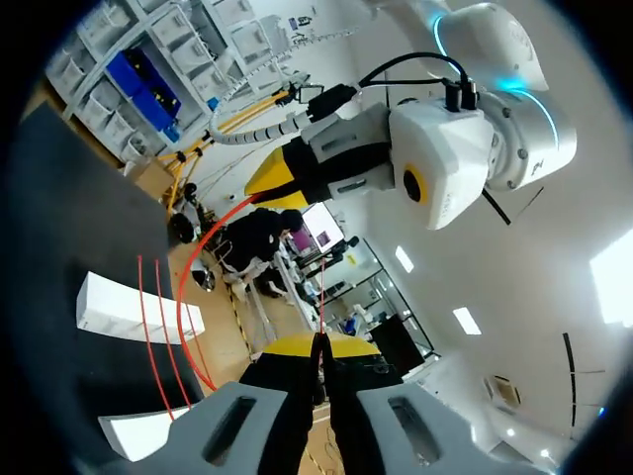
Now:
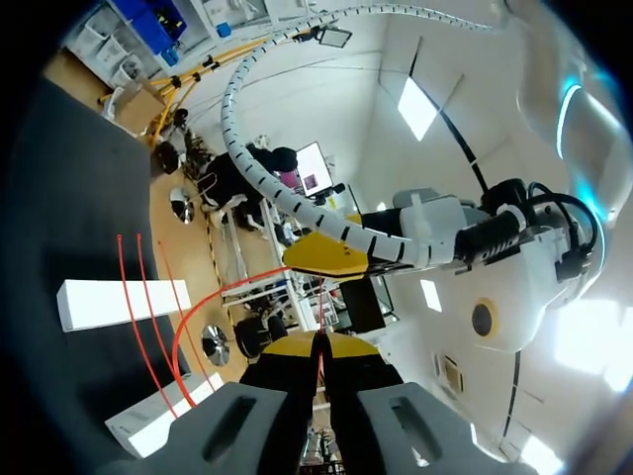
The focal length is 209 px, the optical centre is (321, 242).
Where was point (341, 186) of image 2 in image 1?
[355, 239]
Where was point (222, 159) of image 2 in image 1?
[234, 225]
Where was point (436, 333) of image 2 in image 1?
[481, 358]
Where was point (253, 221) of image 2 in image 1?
[275, 287]
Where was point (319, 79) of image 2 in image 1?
hidden
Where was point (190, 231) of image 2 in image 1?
[213, 298]
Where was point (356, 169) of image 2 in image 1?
[367, 222]
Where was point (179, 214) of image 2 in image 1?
[201, 283]
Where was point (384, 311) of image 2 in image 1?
[424, 353]
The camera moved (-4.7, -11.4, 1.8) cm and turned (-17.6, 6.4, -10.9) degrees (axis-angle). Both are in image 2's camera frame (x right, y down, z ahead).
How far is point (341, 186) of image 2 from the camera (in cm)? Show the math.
In image 1: (355, 239)
Lens distortion: small
With the camera's turn undone = (355, 239) rotated by (17.6, -6.4, 10.9) degrees = (339, 178)
Disparity in y = 178 − 186 = -8 px, too small to triangulate
Depth by eye ≈ 348.3 cm
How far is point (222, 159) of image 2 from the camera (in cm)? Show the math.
In image 1: (234, 225)
Lens distortion: too large to triangulate
Depth by eye ≈ 136.9 cm
